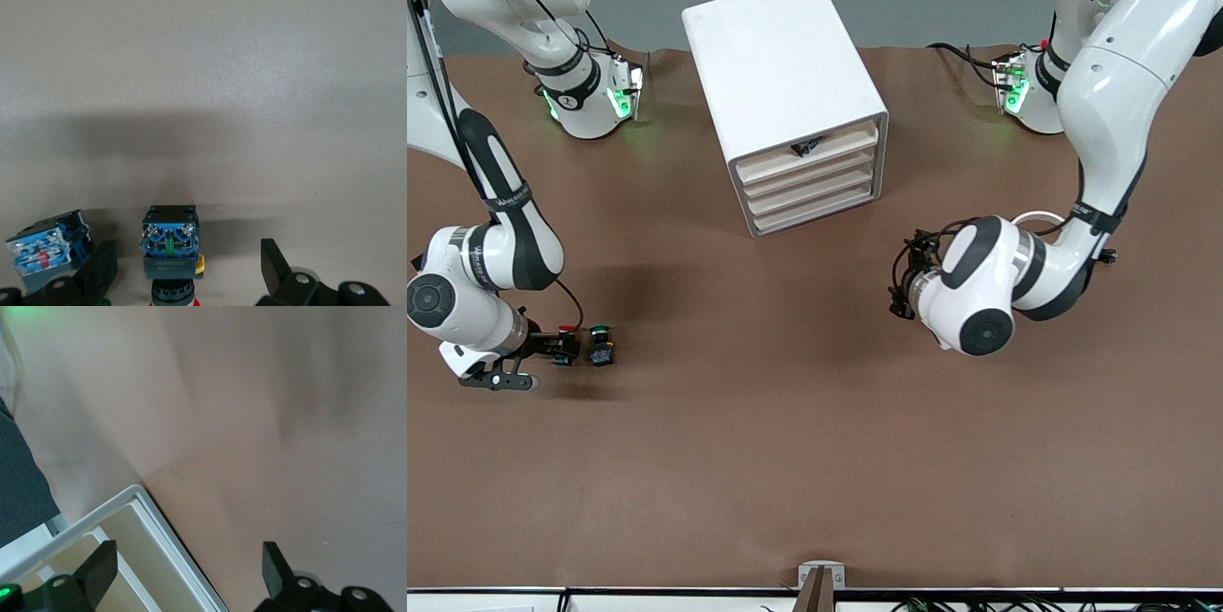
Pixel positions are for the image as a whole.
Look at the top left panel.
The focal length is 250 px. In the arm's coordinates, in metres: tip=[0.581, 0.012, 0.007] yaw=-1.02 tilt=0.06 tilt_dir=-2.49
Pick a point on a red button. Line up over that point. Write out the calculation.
Red button: pixel (170, 255)
Spot straight below the gripper: (188, 243)
Error right in the picture ≈ -0.011 m
Error up in the picture ≈ 0.000 m
Picture right, in the arm's axes = (cos(yaw), sin(yaw)) = (cos(-1.02), sin(-1.02)) = (0.523, -0.852)
Picture up, in the arm's axes = (-sin(yaw), cos(yaw)) = (0.852, 0.523)
Move = error right × picture right + error up × picture up = -0.011 × (0.523, -0.852) + 0.000 × (0.852, 0.523) = (-0.006, 0.009) m
Goal = tip + move = (0.581, 0.012) + (-0.006, 0.009) = (0.575, 0.021) m
Length of the move = √((-0.006)² + 0.009²) = 0.011 m
Lined up before moving (within 0.02 m)? 0.011 < 0.02, so yes
